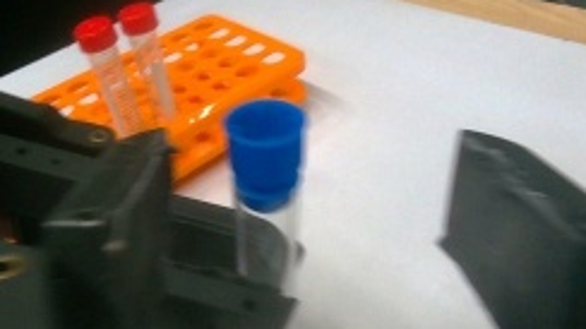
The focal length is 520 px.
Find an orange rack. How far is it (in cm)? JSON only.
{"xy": [231, 66], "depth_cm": 37.0}
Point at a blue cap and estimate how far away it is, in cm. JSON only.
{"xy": [265, 123], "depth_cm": 10.9}
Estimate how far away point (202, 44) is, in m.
0.408
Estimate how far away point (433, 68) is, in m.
0.407
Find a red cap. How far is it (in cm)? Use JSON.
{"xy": [138, 15], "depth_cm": 28.2}
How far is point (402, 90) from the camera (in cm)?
39.1
